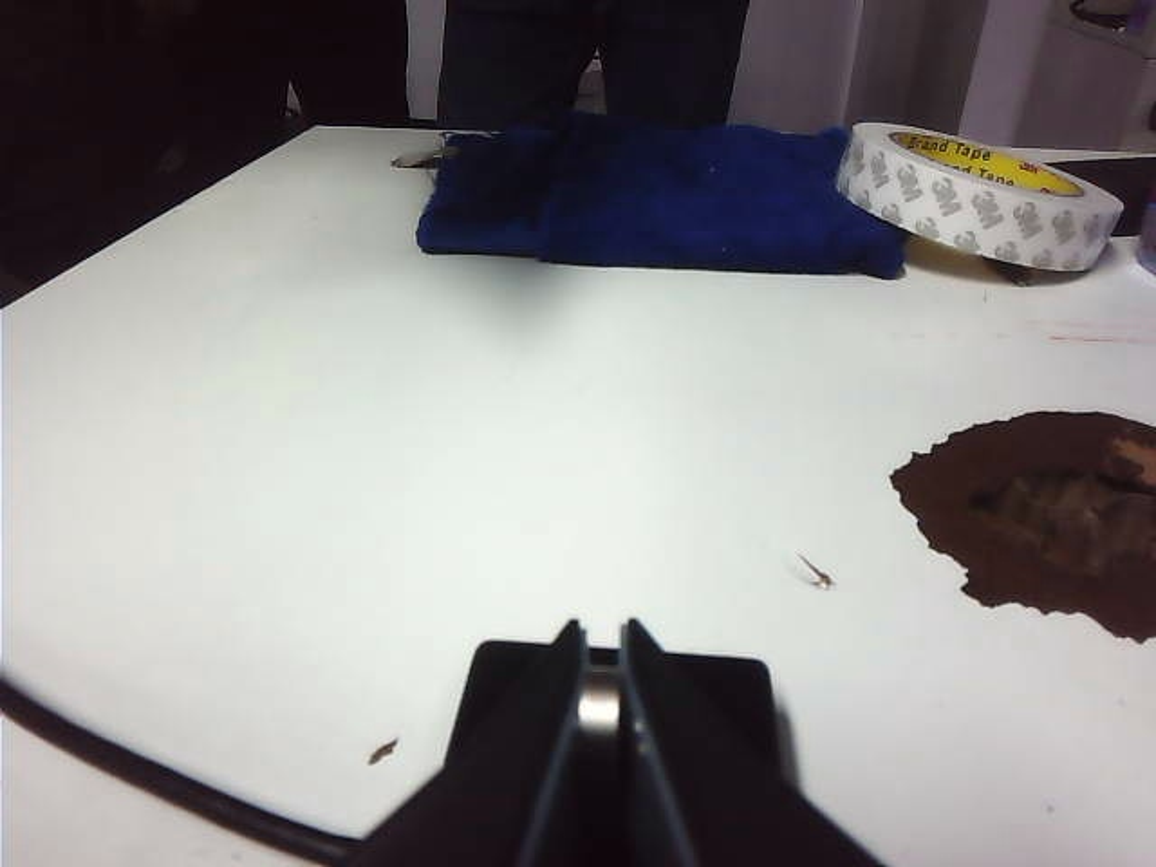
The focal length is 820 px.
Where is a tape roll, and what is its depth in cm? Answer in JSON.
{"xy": [983, 190], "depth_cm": 30.2}
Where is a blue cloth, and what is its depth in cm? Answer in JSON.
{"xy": [651, 219], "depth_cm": 33.9}
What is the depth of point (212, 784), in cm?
14.1
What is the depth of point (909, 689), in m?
0.16
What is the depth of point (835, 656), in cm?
16.9
